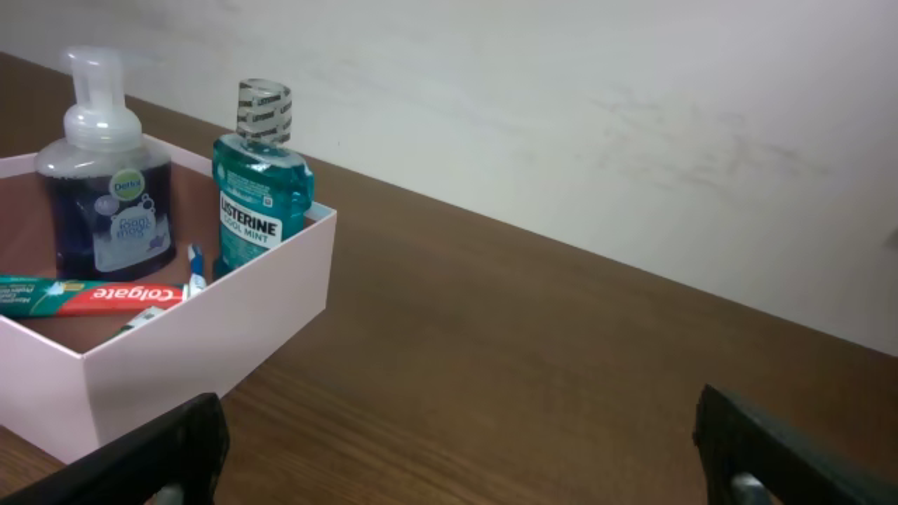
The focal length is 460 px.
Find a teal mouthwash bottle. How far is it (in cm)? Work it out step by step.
Pixel: (263, 176)
Edges: (215, 178), (312, 177)
Apparent span = √((312 - 215)² + (178 - 177)²) = 97 px
Actual span ≈ 6.7 cm
Distance = focal length · actual span / apparent span = 460 · 6.7 / 97 = 31.8 cm
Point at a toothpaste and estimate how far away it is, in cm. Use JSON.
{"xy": [35, 296], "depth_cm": 29.7}
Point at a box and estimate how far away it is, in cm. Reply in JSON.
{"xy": [89, 385], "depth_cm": 18.9}
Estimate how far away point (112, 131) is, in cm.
30.6
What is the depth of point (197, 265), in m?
0.361
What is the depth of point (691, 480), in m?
0.318
